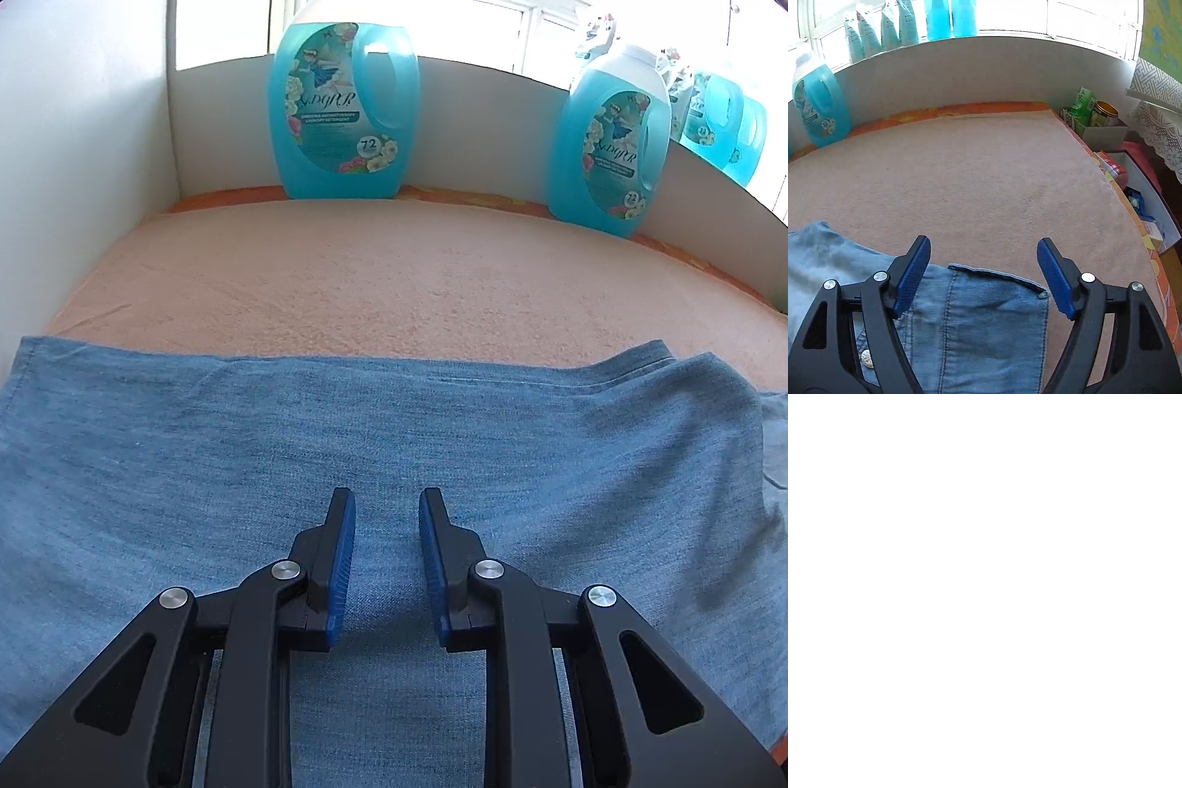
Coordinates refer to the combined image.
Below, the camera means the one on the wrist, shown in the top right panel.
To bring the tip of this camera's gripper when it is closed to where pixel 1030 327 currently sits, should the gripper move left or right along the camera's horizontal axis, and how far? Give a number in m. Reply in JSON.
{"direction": "right", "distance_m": 0.036}

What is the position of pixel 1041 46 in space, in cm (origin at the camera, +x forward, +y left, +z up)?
(35.5, -15.0, 39.0)

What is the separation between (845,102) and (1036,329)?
0.62 metres

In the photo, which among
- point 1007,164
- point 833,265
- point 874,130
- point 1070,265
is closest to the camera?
point 1070,265

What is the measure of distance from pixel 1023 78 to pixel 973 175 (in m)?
0.34

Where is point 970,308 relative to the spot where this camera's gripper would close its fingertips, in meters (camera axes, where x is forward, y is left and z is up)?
(0.003, 0.011, -0.056)

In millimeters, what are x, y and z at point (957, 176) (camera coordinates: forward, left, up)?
(284, 42, 32)

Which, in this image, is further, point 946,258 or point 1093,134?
point 1093,134

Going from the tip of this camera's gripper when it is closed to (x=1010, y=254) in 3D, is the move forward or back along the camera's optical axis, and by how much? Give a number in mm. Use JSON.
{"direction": "forward", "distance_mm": 72}

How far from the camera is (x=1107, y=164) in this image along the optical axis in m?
0.36

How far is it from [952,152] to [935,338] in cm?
28.2

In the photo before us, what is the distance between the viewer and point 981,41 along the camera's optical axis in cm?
33.8

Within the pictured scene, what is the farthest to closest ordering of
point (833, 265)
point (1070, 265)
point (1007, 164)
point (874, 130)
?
point (874, 130), point (1007, 164), point (833, 265), point (1070, 265)

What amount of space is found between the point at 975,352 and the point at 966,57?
0.53 meters

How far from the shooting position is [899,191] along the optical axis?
0.865 feet

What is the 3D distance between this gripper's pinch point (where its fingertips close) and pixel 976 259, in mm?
78

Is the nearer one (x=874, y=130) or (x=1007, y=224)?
(x=1007, y=224)

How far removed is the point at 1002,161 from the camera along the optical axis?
0.30 metres

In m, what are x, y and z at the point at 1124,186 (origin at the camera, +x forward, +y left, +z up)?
(0.363, -0.337, 0.023)

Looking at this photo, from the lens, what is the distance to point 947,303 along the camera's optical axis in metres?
0.14

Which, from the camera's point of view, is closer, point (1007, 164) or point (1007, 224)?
point (1007, 224)

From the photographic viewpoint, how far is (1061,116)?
0.48 m

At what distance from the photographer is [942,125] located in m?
0.39

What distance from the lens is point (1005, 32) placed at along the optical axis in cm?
36.1

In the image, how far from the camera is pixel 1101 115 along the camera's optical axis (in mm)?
408

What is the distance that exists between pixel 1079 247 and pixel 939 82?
469 millimetres

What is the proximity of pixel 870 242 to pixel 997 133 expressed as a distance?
296 mm
